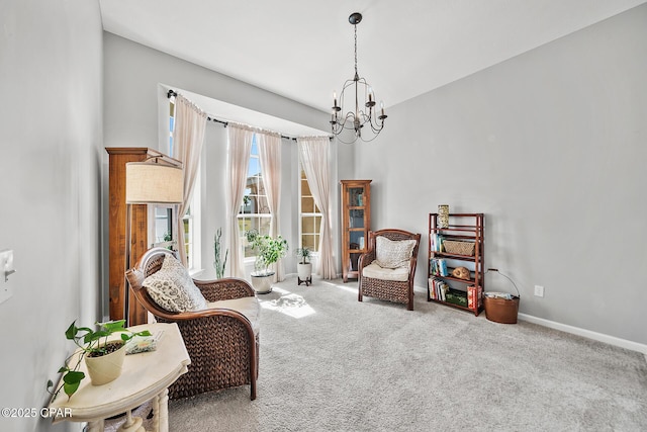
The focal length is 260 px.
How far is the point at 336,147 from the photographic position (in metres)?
4.83

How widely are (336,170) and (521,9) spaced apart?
313cm

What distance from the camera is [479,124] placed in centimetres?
335

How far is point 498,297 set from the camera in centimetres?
291

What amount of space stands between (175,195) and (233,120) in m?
2.49

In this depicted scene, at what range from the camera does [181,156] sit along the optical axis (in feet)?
10.4

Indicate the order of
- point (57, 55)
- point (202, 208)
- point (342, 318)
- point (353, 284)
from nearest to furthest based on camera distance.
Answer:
point (57, 55) < point (342, 318) < point (202, 208) < point (353, 284)

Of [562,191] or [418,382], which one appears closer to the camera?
[418,382]

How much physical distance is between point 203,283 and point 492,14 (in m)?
3.54

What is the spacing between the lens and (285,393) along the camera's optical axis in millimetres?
1804

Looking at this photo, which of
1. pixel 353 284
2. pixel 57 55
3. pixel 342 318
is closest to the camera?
pixel 57 55

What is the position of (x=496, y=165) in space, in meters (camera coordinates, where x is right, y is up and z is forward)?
(2.14, 0.63, 3.20)

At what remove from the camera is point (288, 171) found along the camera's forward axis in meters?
4.80

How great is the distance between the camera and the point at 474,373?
2.00m

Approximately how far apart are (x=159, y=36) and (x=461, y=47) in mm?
3169

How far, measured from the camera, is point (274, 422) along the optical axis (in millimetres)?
1556

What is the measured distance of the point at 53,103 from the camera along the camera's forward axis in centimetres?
102

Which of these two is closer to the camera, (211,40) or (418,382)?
(418,382)

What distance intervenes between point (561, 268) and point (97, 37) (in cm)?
488

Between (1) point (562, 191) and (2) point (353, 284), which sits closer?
(1) point (562, 191)

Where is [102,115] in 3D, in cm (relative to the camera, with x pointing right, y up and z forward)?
(-211, 96, 247)

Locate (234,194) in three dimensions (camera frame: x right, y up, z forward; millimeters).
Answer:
(-1379, 327, 3986)

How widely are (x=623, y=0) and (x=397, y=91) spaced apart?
7.24 feet
